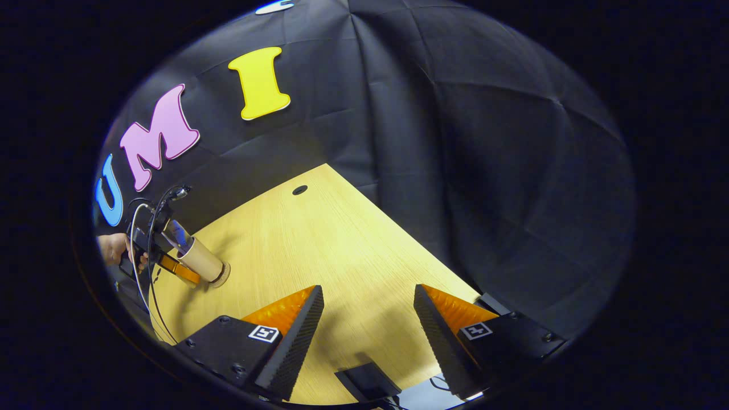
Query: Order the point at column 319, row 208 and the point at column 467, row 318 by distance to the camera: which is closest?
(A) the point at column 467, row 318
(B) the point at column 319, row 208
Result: (A) the point at column 467, row 318
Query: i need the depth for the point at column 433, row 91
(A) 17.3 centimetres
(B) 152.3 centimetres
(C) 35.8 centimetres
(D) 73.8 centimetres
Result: (C) 35.8 centimetres
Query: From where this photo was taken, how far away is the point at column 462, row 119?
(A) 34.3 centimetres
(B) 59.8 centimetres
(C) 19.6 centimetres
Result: (A) 34.3 centimetres
